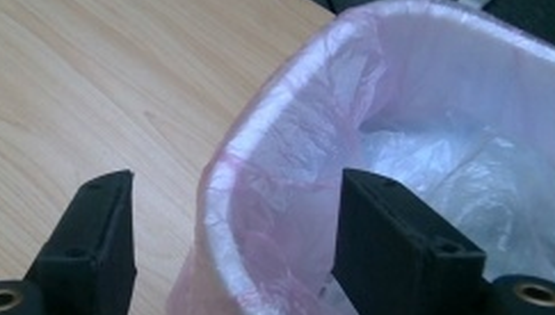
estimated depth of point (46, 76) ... 314 millimetres.
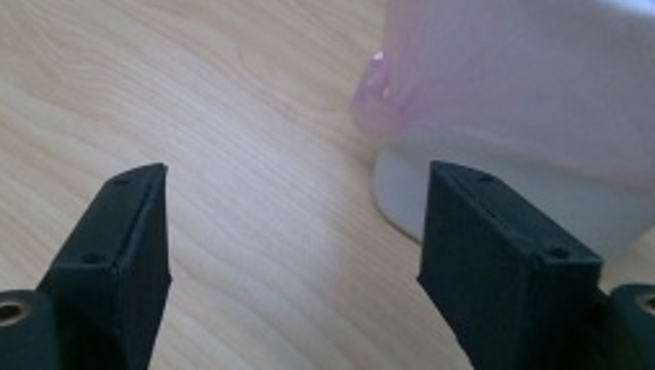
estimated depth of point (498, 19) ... 168 millimetres.
